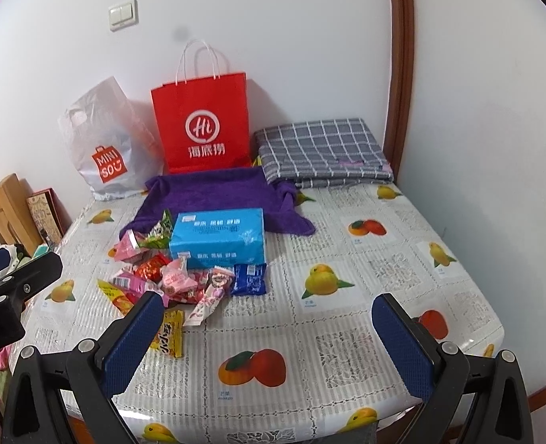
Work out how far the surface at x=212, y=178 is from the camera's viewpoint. 61.6 centimeters.
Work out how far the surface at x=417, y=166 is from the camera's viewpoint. 66.2 centimeters.
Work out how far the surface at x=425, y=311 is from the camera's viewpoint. 30.8 centimeters.
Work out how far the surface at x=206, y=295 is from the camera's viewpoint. 33.0 centimeters.
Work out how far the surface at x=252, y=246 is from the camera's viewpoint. 38.0 centimeters.
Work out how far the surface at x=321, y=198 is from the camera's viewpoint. 56.3 centimeters.
